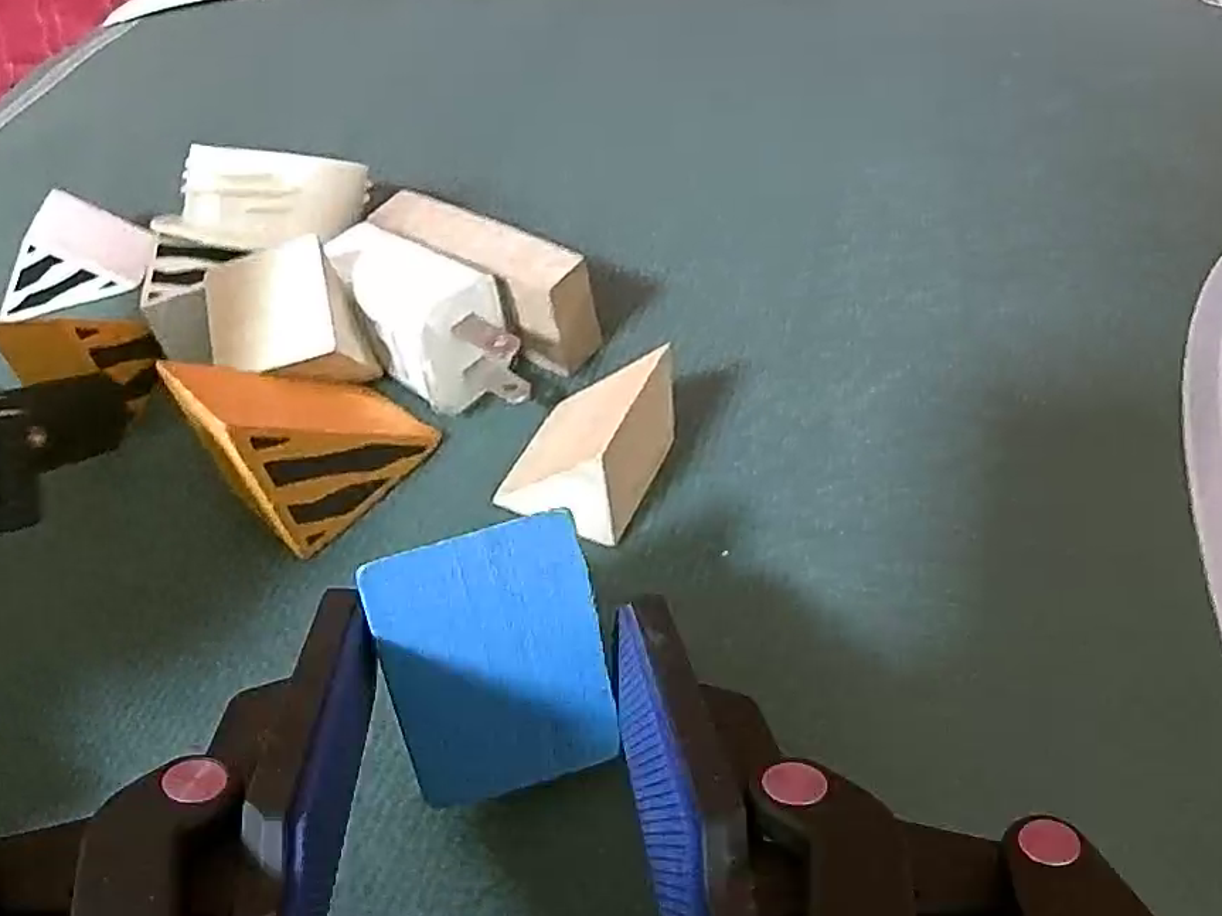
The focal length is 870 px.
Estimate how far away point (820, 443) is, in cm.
17.3
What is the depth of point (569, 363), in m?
0.198
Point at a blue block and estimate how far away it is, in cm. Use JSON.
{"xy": [489, 646], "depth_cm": 11.4}
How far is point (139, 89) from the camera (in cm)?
41.5
